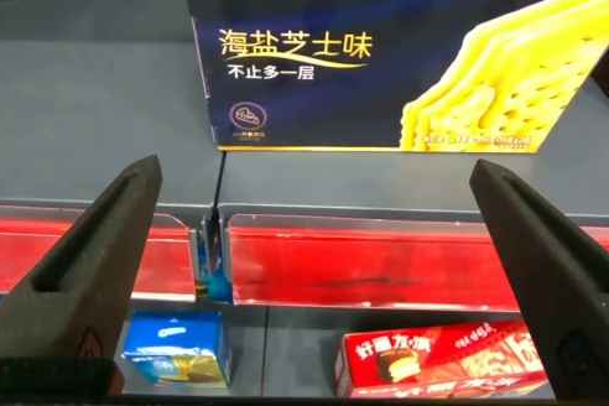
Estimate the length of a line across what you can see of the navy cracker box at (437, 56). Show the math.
Real span ~ 16.2 cm
Edge pixels: (199, 56), (599, 56)
Span in the image = 599 - 199 = 400 px
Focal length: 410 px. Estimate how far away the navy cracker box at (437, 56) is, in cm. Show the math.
Depth = focal length * real span / span in the image = 410 * 16.2 / 400 = 16.6 cm
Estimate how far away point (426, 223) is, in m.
0.180
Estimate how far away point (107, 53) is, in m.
0.254
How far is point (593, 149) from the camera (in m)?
0.207
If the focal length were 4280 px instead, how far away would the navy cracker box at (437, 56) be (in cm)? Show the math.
Depth = focal length * real span / span in the image = 4280 * 16.2 / 400 = 173.3 cm
